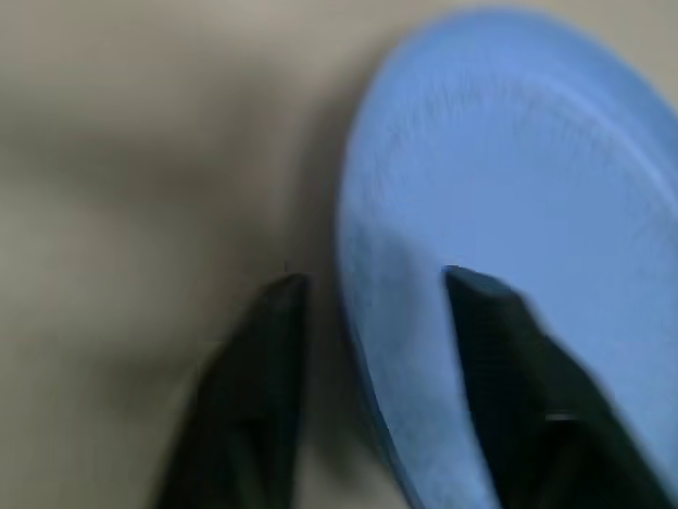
**Question:** Which is the closer of the two, pixel x=87, y=451 or pixel x=362, y=258?
**Answer:** pixel x=87, y=451

**Question:** I'm wondering how far pixel x=87, y=451 is from pixel x=626, y=143. Round it.
**Answer:** ~0.22 m

**Question:** How far does pixel x=166, y=323 lie from the point of view of this shot? Round it.
**Answer:** ~0.09 m

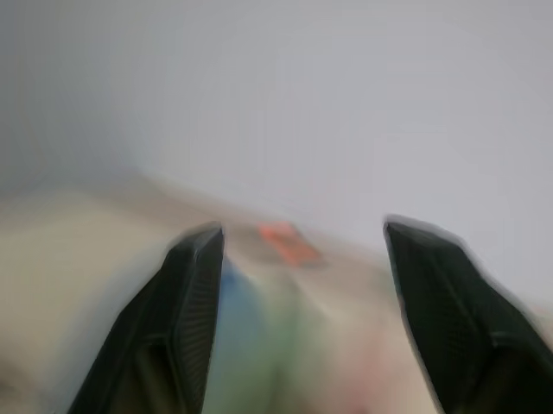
**Question:** Which is the closer of the two, pixel x=130, y=174 or pixel x=186, y=322?
**Answer:** pixel x=186, y=322

**Question:** I'm wondering how far pixel x=186, y=322 is from pixel x=61, y=30. Round it.
**Answer:** ~1.00 m

**Question:** How far does pixel x=61, y=30 lie from the point of view of this shot? Round it.
**Answer:** ~0.81 m

